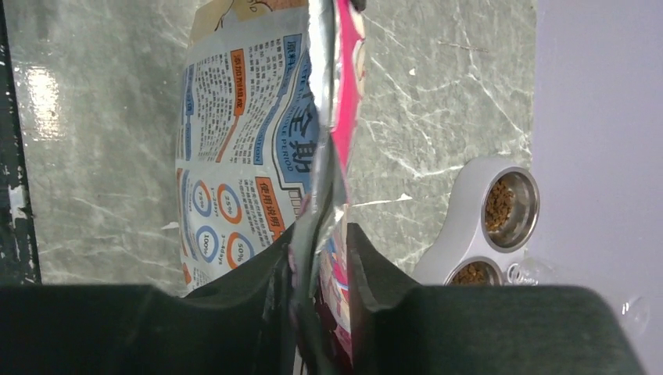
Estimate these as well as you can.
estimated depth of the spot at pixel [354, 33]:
12.0 cm
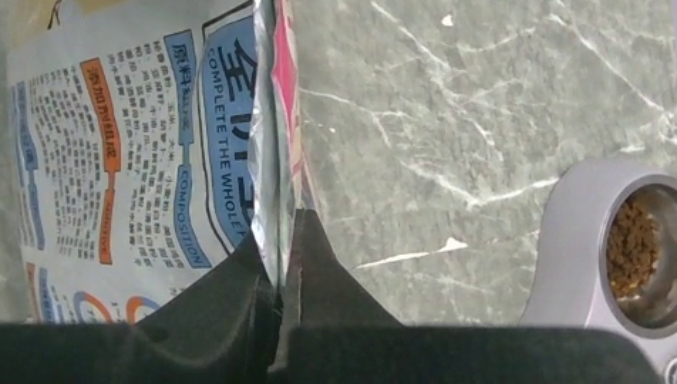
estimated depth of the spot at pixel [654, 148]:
59.4 cm
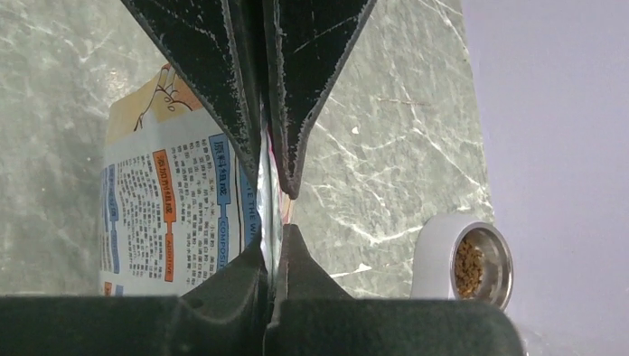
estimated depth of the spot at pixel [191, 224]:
18.6 cm
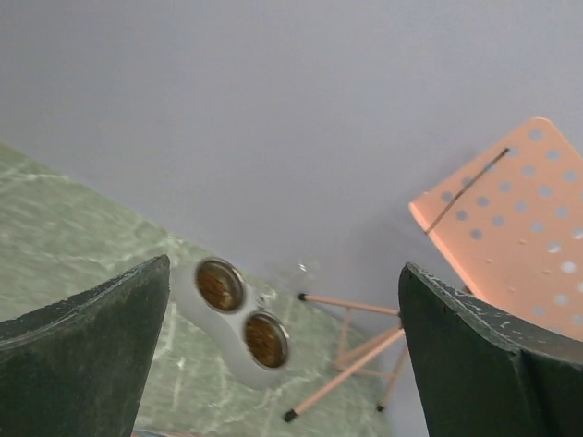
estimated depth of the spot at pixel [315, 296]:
106.7 cm
